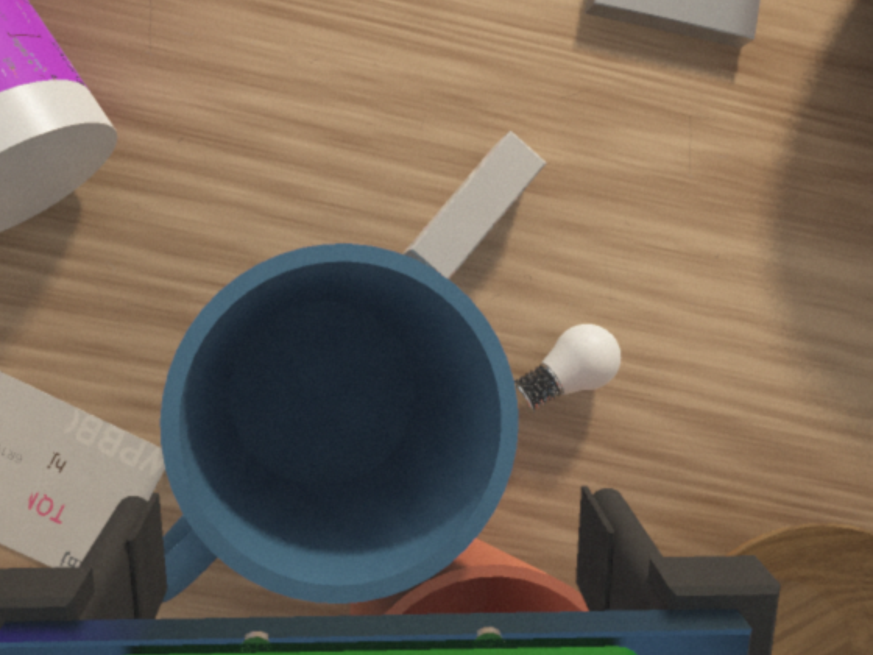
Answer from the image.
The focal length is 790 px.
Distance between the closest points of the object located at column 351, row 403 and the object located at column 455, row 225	0.02 meters
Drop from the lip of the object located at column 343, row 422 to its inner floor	0.10 meters
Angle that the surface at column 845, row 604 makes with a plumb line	54°
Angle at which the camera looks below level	79°
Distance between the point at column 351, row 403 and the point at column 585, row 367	0.09 meters
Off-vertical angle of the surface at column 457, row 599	90°
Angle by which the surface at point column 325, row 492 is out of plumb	7°
